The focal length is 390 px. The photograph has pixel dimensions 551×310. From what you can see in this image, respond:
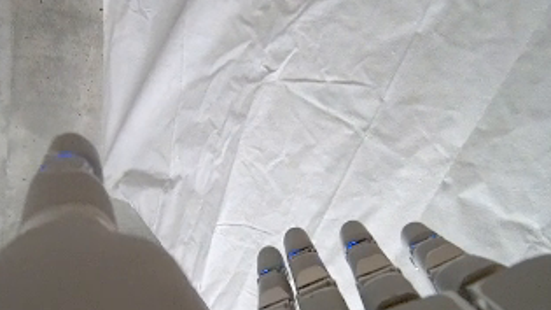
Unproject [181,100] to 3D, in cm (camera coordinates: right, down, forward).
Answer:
(-20.2, -10.0, 82.7)

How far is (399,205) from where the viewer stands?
1.769 ft

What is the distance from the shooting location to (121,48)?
3.169 ft

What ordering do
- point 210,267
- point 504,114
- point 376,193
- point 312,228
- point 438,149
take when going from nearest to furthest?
point 504,114 < point 438,149 < point 376,193 < point 312,228 < point 210,267

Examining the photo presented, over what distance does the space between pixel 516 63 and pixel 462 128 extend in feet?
0.253

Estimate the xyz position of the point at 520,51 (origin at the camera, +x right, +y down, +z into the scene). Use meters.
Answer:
(0.257, -0.095, 0.462)

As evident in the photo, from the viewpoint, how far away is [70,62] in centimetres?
100.6

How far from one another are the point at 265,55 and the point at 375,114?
0.209 metres

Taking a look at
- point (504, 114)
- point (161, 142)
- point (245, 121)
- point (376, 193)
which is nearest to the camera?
point (504, 114)

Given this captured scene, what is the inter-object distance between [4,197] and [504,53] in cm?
118.7

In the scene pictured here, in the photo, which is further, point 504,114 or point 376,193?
point 376,193

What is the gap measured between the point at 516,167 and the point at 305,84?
0.976ft

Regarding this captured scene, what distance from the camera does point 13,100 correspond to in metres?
0.948

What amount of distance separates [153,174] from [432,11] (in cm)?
66.9

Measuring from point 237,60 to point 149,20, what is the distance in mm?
298

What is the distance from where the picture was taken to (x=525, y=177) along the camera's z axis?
454 millimetres

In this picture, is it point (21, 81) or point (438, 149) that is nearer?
point (438, 149)

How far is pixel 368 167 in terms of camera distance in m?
0.568

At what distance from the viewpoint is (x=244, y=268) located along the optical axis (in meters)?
0.730

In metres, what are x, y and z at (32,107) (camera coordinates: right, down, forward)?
(-0.635, -0.110, 0.987)

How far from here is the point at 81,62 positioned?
3.358ft

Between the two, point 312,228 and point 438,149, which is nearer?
point 438,149

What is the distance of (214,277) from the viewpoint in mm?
790
